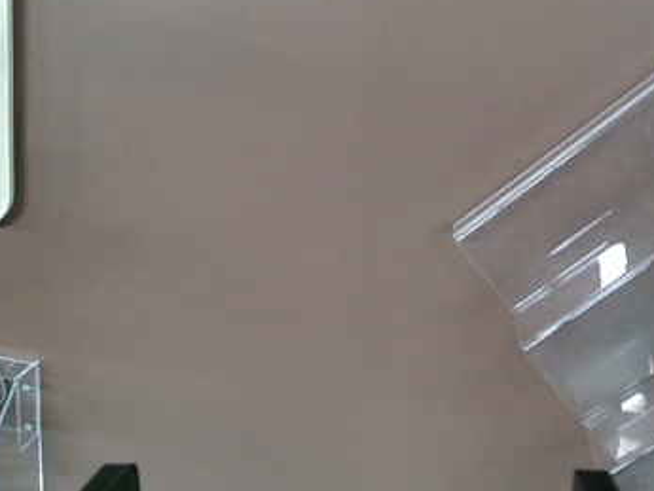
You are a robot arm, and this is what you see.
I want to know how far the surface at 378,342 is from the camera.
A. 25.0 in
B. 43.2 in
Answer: A
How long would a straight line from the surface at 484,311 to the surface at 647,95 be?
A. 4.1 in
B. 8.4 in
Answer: B
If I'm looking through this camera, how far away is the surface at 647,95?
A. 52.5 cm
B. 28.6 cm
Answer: A
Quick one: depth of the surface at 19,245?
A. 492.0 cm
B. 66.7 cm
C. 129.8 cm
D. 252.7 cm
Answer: B
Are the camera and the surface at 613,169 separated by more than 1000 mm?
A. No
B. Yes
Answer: A
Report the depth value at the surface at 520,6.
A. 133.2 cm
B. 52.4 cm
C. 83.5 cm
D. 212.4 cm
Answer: B
